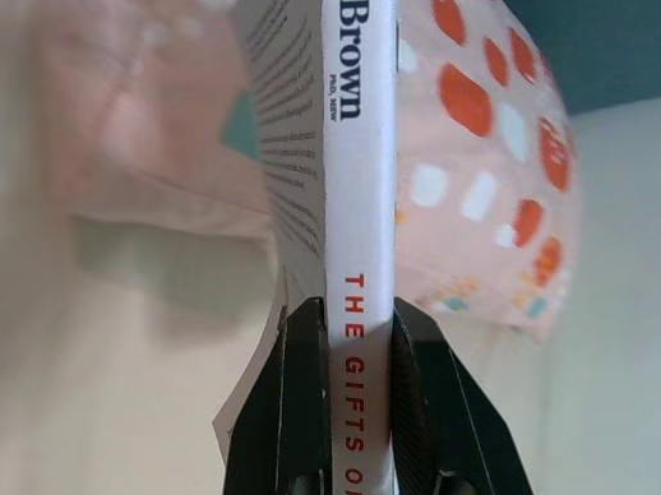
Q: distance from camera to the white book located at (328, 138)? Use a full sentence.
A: From where the picture was taken, the white book located at (328, 138) is about 85 mm away.
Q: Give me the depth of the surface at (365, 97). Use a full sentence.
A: From the viewpoint of this photo, the surface at (365, 97) is 83 mm away.
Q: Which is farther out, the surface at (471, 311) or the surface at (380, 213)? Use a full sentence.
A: For the surface at (471, 311) versus the surface at (380, 213), the deeper object is the surface at (471, 311).
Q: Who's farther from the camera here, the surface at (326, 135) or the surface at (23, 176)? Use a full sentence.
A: Comparing the surface at (326, 135) with the surface at (23, 176), the object at greater depth is the surface at (23, 176).
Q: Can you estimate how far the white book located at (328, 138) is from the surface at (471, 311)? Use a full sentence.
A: Taking depth into account, the surface at (471, 311) and the white book located at (328, 138) are 469 mm apart.
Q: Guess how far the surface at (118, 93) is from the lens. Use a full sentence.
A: The range from the camera to the surface at (118, 93) is 275 mm.
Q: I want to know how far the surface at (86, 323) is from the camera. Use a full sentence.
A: In camera coordinates, the surface at (86, 323) has a depth of 254 mm.
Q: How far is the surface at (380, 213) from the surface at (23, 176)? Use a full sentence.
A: The distance of the surface at (380, 213) from the surface at (23, 176) is about 236 mm.
